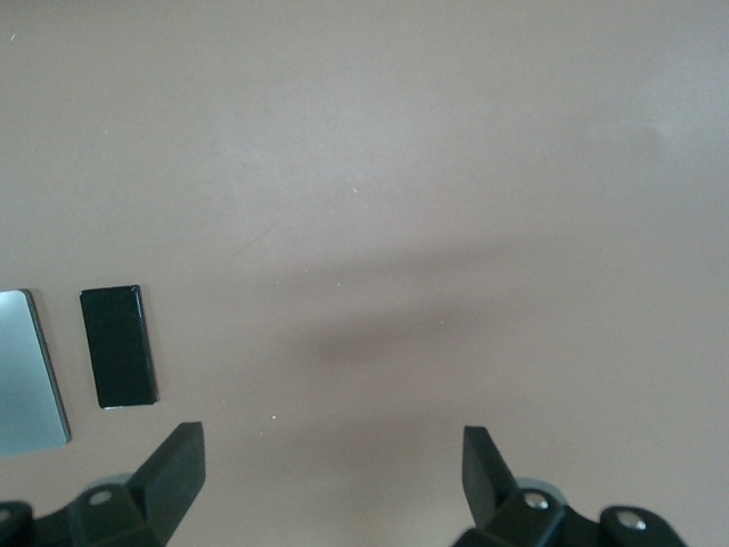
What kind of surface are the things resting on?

A plain, light beige-grey surface

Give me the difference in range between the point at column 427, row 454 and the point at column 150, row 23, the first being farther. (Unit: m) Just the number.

0.099

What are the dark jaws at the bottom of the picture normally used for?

They are used for gripping and picking up objects.

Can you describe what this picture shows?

A black rectangular object and a silver-grey device with rounded corners lie at the left of a plain beige surface, with two dark gripper fingers at the bottom edge.

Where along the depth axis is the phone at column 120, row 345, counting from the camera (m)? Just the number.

0.558

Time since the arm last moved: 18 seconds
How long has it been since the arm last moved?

18 seconds

